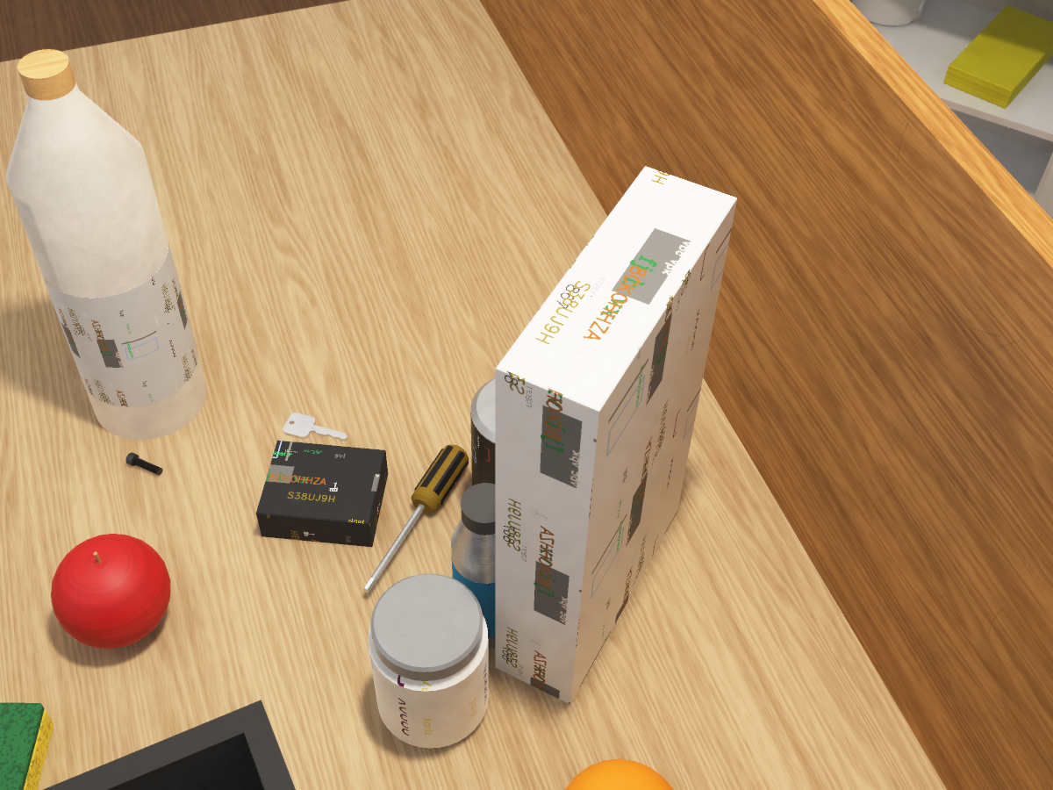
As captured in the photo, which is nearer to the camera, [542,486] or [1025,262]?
[1025,262]

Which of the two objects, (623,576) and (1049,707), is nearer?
(1049,707)

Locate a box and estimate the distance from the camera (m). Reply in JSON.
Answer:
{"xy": [601, 426], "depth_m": 0.615}

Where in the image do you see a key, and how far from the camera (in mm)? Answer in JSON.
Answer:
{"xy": [308, 427], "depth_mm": 976}

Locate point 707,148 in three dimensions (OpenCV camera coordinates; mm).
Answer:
(130, -177, 903)

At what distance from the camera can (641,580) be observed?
89.5cm

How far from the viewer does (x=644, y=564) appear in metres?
0.888

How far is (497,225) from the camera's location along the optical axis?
1.135 meters

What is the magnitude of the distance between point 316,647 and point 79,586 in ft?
0.524

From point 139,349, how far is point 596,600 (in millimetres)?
377

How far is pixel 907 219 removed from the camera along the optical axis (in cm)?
68.0

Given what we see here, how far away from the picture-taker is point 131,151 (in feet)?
2.667

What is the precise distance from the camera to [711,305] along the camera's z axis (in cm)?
75.0

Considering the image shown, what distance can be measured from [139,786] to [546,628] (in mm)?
278

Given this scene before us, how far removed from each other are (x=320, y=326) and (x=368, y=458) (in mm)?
174

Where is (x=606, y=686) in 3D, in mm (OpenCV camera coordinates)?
(54, 195, 841)

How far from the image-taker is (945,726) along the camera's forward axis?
30.71 inches

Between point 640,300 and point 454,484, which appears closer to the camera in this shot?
point 640,300

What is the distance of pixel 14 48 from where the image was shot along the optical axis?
2.356 metres
